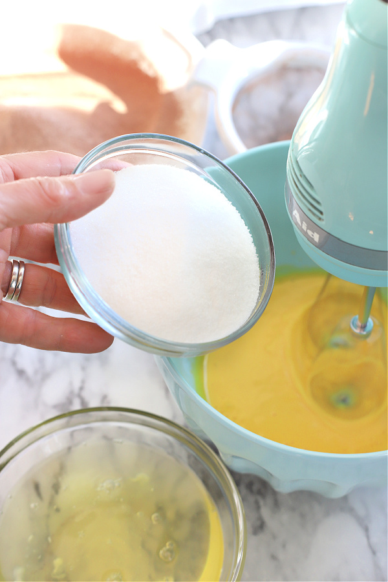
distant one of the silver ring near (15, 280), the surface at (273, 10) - The surface at (273, 10)
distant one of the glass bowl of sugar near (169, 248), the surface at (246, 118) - The surface at (246, 118)
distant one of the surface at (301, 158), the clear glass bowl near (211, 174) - The clear glass bowl near (211, 174)
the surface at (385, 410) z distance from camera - 440 mm
